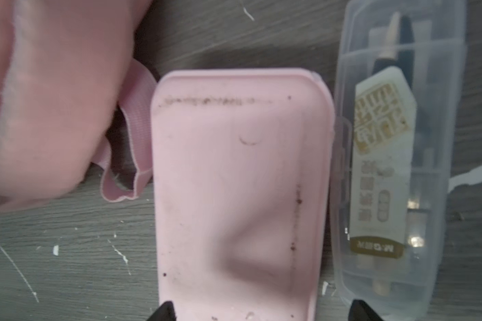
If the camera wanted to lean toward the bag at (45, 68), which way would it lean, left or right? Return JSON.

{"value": "left"}

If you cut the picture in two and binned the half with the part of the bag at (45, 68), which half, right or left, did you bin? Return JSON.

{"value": "left"}

